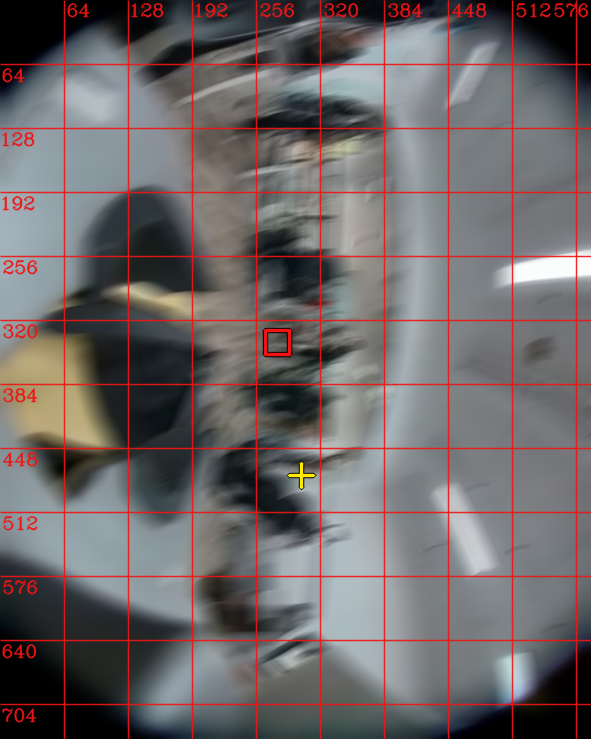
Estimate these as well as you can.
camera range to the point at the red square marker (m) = 3.95
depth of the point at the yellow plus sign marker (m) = 3.64
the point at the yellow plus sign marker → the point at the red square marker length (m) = 3.13
